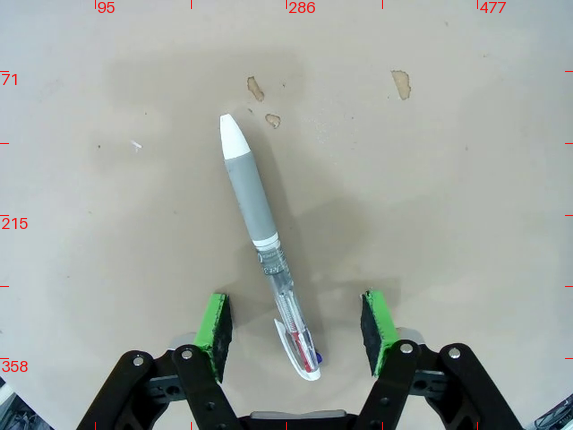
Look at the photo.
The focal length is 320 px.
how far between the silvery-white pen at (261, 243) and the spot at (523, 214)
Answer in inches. Approximately 5.4 in
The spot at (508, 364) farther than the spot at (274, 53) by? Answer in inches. Approximately 2.9 in
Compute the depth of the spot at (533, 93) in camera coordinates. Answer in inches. Approximately 4.6 in
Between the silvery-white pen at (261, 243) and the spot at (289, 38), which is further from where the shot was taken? The silvery-white pen at (261, 243)
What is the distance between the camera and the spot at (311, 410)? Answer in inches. Approximately 7.3 in
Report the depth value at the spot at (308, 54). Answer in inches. Approximately 4.4 in
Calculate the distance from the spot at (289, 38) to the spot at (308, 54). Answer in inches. Approximately 0.4 in
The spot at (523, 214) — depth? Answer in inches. Approximately 5.5 in
